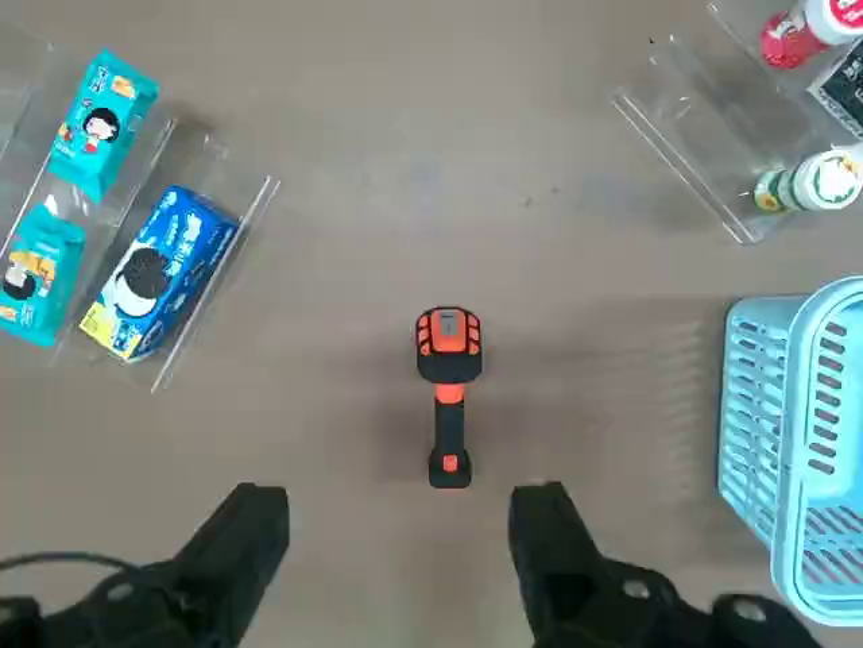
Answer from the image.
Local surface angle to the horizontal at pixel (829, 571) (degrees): 83 degrees
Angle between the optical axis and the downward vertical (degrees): 8 degrees
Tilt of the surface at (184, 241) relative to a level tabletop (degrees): 1 degree
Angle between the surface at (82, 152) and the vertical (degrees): 85 degrees
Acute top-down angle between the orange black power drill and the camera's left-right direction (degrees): 90 degrees
